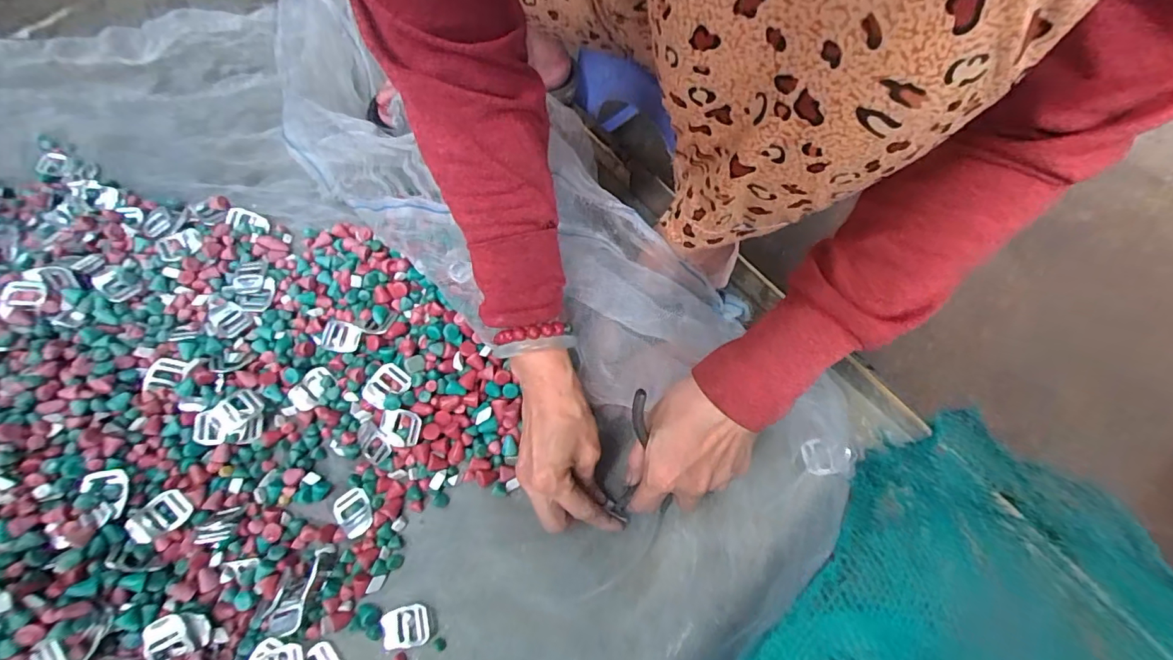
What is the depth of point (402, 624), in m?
0.38
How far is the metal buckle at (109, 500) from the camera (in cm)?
38.5
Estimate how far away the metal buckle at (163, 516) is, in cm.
39.5
